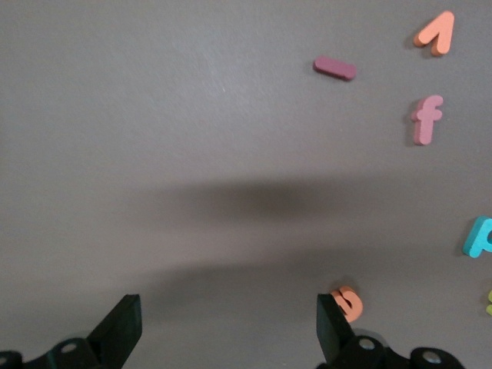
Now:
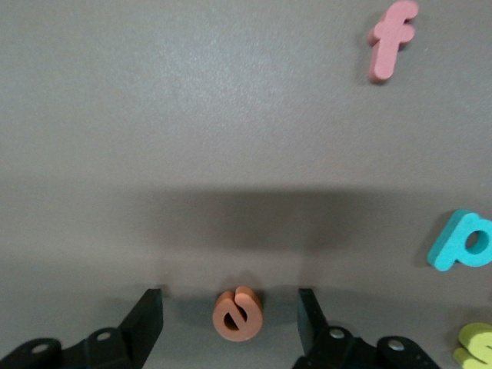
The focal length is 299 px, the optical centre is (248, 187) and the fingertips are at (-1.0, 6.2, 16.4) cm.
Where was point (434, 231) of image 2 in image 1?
[466, 232]
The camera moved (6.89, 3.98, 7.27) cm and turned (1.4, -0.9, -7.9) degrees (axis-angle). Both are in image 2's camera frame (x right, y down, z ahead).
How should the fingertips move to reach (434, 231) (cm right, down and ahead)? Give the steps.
Match in image 1: (466, 232)
Lens distortion: small
Corrected for the turn = (466, 232) rotated by (-1.4, 0.9, 7.9) degrees = (465, 270)
Parallax in y = 270 - 231 = 39 px
Pixels from centre = 270 - 187 = 83 px
Depth = (focal length × move down - pixels from centre × move ahead) / parallax = (299 × 3.98 - 83 × 7.27) / 39 = (1190.02 - 603.41) / 39 = 586.61 / 39 = 15.0 cm
Right of the camera = (x - centre x) × depth / focal length = (434 - 248) × 15.0 / 299 = 9.3 cm
Down from the camera = (y - centre y) × depth / focal length = (231 - 187) × 15.0 / 299 = 2.2 cm
From the fingertips = (right, down, depth) - fingertips = (9.3, 2.2, 15.0) - (-1.0, 6.2, 16.4) = (10.3, -4.0, -1.4) cm
Between the fingers? no
